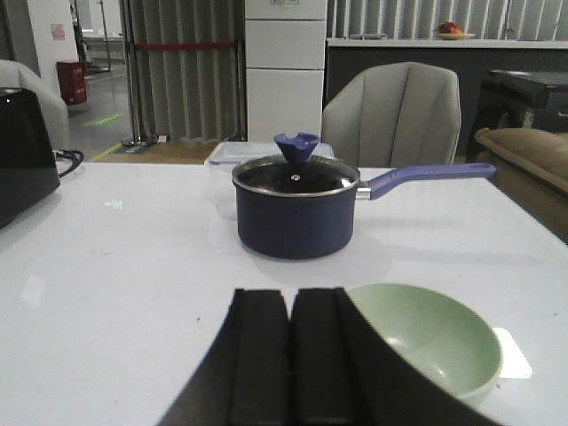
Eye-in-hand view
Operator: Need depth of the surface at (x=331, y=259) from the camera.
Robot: Approx. 21.9 inches.
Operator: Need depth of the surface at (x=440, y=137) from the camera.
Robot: Approx. 54.7 inches.
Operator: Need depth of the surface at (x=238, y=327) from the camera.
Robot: Approx. 3.7 inches.
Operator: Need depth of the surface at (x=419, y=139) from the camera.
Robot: Approx. 58.5 inches.
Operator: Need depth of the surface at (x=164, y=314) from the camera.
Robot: Approx. 17.6 inches.
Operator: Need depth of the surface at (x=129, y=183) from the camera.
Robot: Approx. 32.4 inches.
